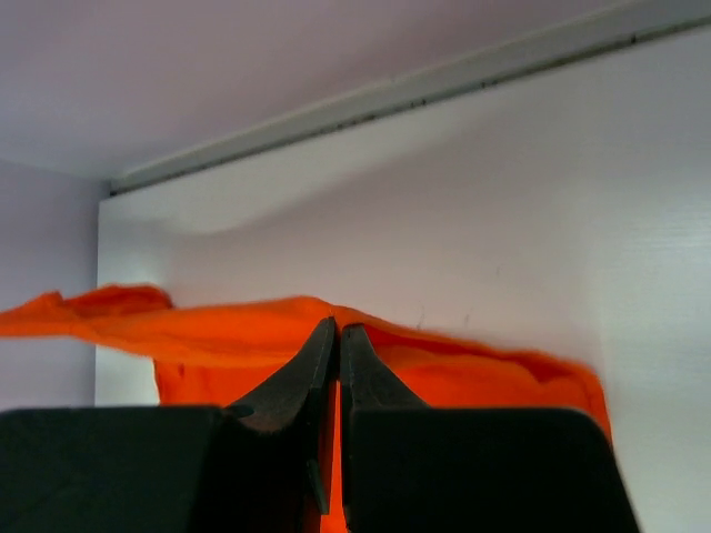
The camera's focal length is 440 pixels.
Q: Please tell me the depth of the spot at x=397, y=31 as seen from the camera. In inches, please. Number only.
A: 13.2
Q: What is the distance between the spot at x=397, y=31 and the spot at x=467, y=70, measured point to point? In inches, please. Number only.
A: 2.9
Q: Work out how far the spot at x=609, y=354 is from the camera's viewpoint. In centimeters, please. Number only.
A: 28.8
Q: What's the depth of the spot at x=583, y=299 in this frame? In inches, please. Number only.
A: 11.8
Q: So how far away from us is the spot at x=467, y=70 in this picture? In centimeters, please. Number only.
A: 37.0
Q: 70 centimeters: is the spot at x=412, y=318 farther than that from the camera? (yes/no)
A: no
